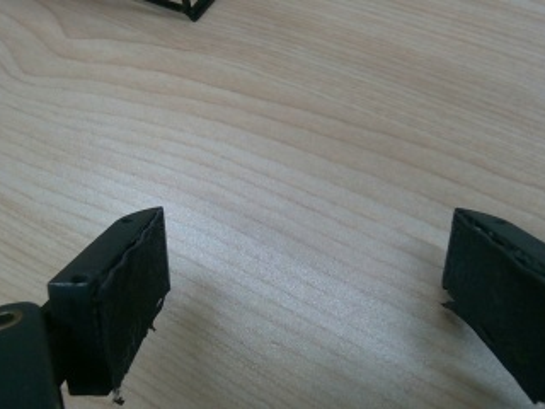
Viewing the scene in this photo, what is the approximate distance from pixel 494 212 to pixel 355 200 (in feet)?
0.140

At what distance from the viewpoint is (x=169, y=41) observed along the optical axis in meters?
0.157

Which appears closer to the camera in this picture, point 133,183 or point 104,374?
point 104,374

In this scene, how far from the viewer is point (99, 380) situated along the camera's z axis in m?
0.065

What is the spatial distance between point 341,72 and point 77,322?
0.399 ft

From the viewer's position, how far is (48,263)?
0.121m

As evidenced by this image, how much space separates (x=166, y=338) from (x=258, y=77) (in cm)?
9.9

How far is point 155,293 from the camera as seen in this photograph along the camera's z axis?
86mm

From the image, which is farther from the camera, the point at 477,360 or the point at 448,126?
the point at 448,126

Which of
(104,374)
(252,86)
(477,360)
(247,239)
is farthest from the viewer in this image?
(252,86)

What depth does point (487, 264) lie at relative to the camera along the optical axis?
0.246ft

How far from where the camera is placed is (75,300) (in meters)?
0.060

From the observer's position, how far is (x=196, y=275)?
0.114m

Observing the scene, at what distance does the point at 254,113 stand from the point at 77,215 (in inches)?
2.83

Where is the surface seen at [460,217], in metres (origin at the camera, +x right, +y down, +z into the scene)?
(0.043, 0.003, 0.084)

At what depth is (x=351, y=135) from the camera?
129mm

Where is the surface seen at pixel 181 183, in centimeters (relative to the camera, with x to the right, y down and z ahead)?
(-3.2, -0.7, 12.8)
